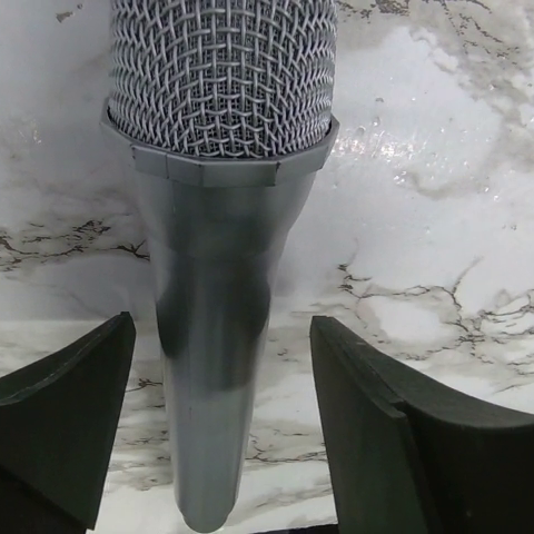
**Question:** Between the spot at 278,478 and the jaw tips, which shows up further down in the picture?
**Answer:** the spot at 278,478

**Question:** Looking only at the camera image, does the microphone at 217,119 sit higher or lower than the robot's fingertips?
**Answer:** higher

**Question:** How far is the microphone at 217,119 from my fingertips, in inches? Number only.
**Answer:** 3.4

